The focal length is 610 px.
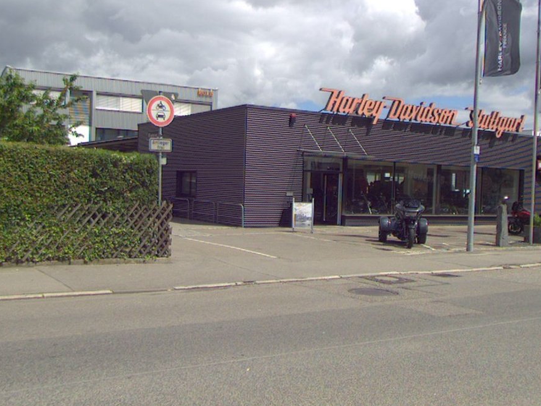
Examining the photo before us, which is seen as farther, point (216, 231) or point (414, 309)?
point (216, 231)

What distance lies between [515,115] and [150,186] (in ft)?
78.7

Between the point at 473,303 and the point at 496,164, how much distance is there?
25.2m

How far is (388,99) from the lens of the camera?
25924 mm

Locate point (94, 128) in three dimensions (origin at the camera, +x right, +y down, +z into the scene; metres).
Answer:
(-17.08, -6.97, 57.67)

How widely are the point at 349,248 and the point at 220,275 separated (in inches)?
222

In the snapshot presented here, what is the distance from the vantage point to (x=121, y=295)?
808cm

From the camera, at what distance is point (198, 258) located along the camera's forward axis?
1153cm

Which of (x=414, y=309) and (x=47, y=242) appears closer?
(x=414, y=309)

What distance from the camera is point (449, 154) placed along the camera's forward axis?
28133 millimetres

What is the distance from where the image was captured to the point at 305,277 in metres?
10.5

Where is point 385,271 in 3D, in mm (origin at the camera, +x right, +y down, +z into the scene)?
(2138, 1237, 11554)

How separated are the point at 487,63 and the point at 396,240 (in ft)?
19.3

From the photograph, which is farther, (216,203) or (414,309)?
(216,203)

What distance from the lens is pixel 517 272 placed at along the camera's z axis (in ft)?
41.8

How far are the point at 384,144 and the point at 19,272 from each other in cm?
1931

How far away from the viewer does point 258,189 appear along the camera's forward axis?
22531mm

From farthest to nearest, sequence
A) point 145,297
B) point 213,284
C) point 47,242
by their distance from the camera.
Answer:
point 47,242, point 213,284, point 145,297

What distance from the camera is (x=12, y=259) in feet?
32.8

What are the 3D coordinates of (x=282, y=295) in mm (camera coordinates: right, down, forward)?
(154, 1243, 8571)

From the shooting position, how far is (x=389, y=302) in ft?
28.1

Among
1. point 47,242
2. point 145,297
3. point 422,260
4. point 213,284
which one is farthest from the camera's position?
point 422,260

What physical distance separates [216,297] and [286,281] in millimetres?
1960
